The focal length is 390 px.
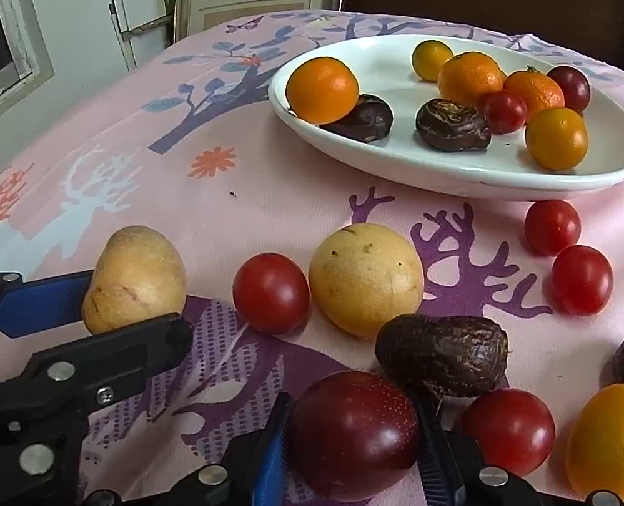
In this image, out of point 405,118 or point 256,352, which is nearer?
point 256,352

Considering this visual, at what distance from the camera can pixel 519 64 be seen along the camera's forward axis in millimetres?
283

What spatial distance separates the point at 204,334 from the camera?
15.3 cm

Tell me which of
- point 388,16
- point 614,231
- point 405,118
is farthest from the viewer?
point 388,16

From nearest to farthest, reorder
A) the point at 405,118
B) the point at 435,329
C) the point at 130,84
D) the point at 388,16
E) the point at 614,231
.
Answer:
1. the point at 435,329
2. the point at 614,231
3. the point at 405,118
4. the point at 130,84
5. the point at 388,16

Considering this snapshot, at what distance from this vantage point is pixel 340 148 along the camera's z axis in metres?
0.174

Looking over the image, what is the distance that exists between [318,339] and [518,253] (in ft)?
0.337

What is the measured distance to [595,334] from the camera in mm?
129

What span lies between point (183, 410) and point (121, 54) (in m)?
1.417

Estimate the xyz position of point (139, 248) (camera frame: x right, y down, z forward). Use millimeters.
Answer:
(-53, -3, 111)

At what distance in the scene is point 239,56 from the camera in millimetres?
396

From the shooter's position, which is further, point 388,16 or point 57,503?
point 388,16

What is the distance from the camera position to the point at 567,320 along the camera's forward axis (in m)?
0.135

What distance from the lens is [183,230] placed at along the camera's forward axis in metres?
0.197

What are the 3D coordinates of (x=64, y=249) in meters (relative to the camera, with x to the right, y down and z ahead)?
(-0.154, -0.008, 0.204)

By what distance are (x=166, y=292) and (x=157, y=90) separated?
0.324m

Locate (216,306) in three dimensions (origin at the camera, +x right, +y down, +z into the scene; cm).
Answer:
(-4.1, 2.2, 16.1)

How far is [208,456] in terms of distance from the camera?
0.386 ft

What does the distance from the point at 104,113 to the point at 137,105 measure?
4.0 cm

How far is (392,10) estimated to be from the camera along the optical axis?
0.944 meters

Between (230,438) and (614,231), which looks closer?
(230,438)

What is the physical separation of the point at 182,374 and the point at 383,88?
25.1 cm

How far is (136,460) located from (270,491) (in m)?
0.073
